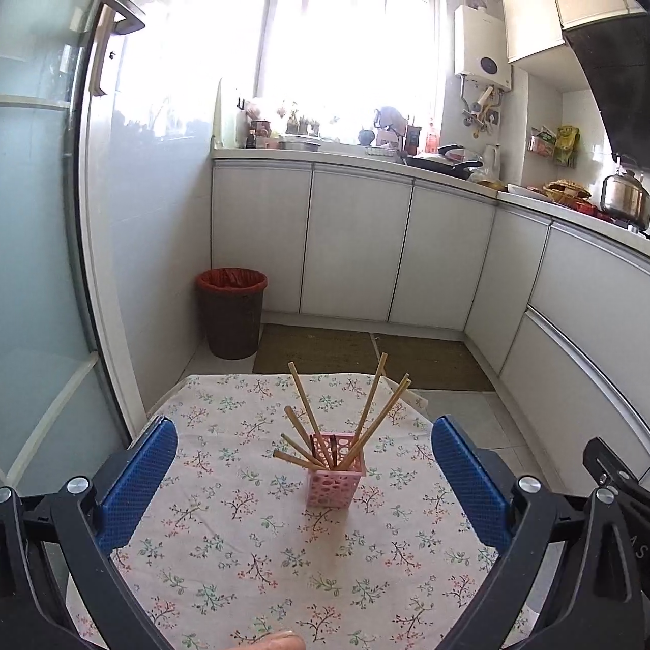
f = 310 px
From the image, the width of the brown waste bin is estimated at 22.7 cm.
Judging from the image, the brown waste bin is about 36.9 cm long.
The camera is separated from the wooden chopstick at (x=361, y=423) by 44.0 cm.
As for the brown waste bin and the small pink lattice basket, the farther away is the brown waste bin.
